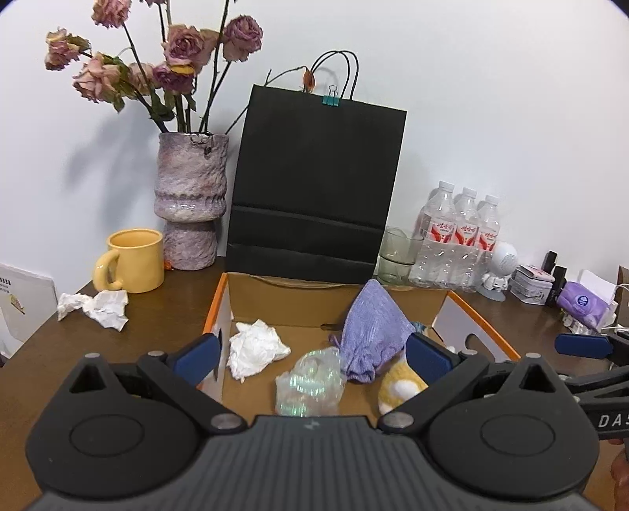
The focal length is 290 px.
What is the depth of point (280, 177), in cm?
44.7
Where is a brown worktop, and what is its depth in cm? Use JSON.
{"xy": [165, 311], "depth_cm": 37.3}
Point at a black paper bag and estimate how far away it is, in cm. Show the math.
Location: (315, 189)
Opposite edges: (235, 176), (390, 202)
Span in the image = sqrt((390 - 235)^2 + (202 - 176)^2) = 157 px
Real span: about 25.2 cm
Distance = focal length * real span / span in the image = 290 * 25.2 / 157 = 46.5 cm
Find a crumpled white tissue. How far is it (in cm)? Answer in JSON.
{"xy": [256, 348], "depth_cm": 29.8}
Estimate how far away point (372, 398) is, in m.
0.29
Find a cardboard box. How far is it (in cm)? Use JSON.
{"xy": [275, 293], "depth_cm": 37.3}
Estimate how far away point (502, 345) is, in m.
0.29
